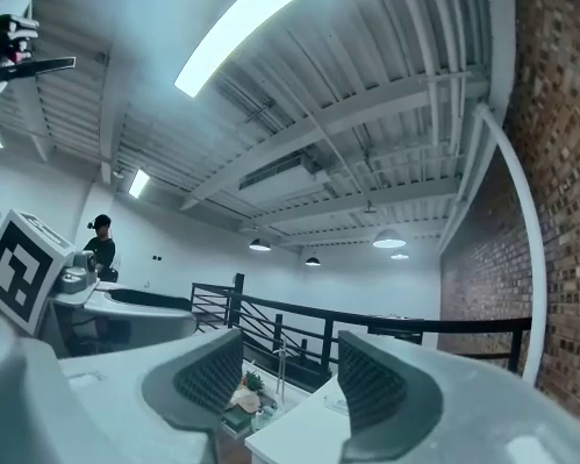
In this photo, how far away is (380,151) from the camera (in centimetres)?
202.0

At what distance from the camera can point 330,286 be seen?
22.847ft

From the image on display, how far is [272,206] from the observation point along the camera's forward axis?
4.420 meters

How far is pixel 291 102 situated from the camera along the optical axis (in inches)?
67.61

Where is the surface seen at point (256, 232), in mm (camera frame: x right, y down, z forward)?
(-1187, -4, 6116)

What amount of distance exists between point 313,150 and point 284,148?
0.558 m

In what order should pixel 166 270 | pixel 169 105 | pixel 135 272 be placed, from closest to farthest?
1. pixel 169 105
2. pixel 135 272
3. pixel 166 270

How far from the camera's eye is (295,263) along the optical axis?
7.612m

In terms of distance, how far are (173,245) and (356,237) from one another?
516.0cm

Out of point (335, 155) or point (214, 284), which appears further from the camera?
point (214, 284)

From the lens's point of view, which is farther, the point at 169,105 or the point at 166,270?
the point at 166,270

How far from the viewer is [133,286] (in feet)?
10.151

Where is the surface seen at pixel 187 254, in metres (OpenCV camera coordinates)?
(-2.714, 0.563, 4.251)

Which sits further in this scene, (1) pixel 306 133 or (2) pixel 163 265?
(2) pixel 163 265

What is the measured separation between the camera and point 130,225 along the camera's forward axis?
10.638ft

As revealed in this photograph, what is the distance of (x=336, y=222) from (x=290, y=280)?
11.234 feet

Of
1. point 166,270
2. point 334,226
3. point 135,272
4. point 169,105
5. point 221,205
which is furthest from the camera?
point 334,226

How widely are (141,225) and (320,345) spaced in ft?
22.785

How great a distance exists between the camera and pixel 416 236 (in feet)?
18.053

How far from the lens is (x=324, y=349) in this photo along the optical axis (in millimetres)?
1287

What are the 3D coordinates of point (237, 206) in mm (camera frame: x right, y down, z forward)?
(-1400, -693, 4594)

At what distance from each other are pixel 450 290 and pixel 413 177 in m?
3.162

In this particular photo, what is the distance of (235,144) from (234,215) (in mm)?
3071
